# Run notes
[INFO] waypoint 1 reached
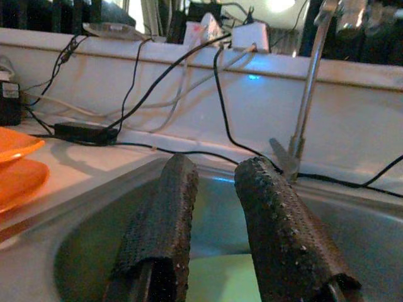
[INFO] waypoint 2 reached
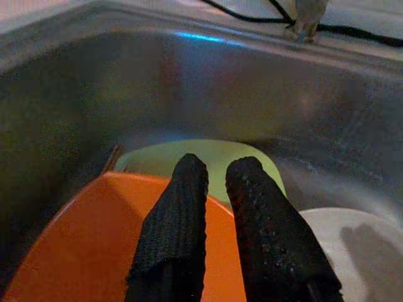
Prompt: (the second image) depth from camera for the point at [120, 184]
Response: Looks like 24.0 cm.

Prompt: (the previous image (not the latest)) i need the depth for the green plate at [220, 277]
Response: Maybe 42.7 cm.

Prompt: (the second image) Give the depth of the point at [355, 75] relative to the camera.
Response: Looks like 28.1 cm.

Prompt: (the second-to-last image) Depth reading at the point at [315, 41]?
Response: Depth: 42.5 cm.

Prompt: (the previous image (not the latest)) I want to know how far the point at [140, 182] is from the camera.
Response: Around 39.9 cm.

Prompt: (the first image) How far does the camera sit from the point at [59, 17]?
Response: I'd estimate 67.6 cm.

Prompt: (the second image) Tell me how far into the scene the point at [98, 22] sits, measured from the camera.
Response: About 28.2 cm from the camera.

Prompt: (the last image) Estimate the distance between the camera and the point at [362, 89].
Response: The depth is 28.6 cm.

